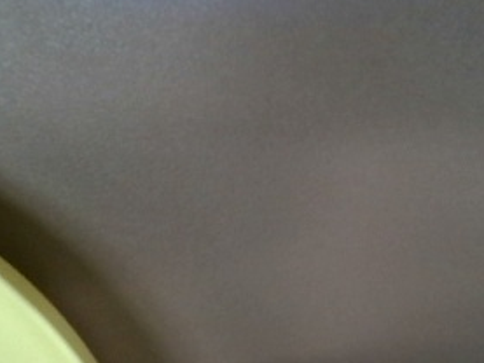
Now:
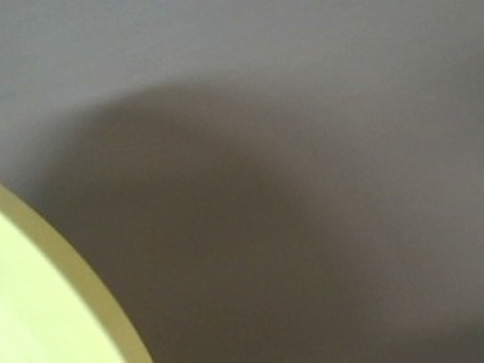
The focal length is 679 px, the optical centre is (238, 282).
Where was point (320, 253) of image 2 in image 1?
out of view
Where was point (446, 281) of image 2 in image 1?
out of view
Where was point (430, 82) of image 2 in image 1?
out of view
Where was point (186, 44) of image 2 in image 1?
out of view
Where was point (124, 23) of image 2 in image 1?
out of view
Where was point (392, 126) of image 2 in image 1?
out of view
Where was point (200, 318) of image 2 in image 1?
out of view
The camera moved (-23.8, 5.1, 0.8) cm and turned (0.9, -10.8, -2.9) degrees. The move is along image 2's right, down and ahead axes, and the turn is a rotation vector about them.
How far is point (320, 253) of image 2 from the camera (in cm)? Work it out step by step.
Same point in image 1: out of view, so can't triangulate
Depth by eye ≈ 23.0 cm
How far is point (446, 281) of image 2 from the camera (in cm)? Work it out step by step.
Same point in image 1: out of view, so can't triangulate
Depth by eye ≈ 21.9 cm
